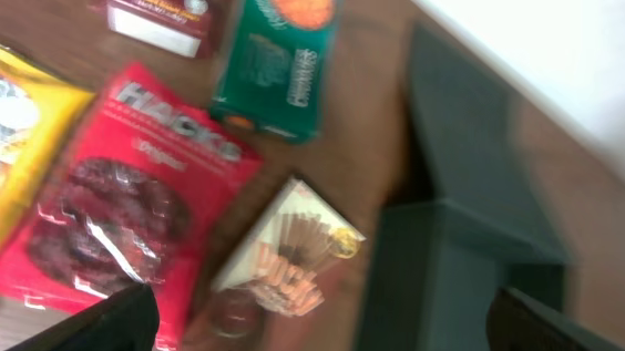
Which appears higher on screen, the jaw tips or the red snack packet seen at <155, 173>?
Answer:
The red snack packet seen at <155, 173>
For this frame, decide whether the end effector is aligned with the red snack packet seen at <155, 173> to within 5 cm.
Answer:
No
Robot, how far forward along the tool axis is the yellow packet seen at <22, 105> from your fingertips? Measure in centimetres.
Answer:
13 cm
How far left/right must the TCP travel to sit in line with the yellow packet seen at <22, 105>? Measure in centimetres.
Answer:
17 cm to the left
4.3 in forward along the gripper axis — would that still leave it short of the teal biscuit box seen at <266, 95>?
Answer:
Yes
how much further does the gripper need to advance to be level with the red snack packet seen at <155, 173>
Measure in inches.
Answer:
5 in
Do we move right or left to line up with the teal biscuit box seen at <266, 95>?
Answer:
Left
